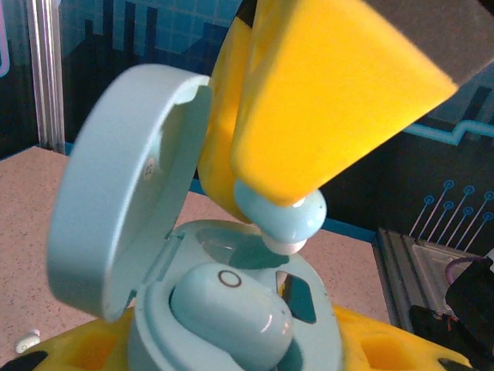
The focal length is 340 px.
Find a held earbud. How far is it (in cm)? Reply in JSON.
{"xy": [286, 220], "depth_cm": 6.9}
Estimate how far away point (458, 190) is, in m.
0.599
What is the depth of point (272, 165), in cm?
6.1
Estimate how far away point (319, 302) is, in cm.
7.0
